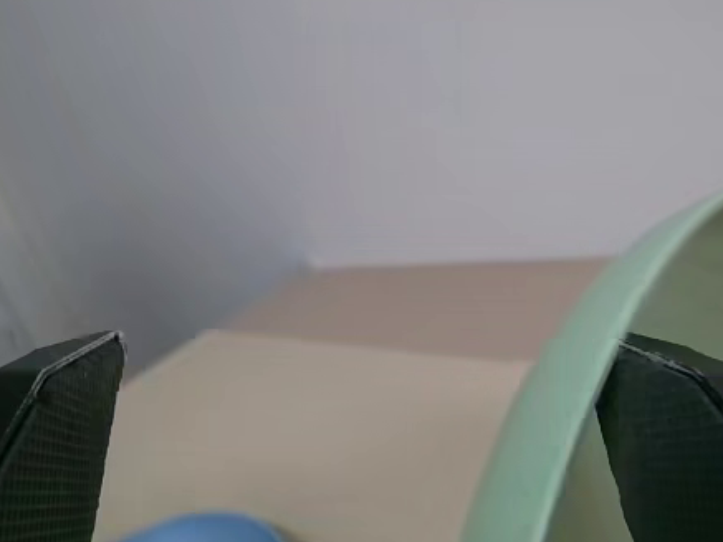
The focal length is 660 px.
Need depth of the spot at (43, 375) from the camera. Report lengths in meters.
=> I'd say 0.071 m.
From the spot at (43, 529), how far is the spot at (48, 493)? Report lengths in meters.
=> Around 0.004 m.
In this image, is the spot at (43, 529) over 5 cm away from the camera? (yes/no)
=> Yes.
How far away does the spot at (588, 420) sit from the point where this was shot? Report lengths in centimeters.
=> It's 8.7 cm away.
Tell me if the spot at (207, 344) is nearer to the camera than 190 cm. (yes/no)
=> Yes.
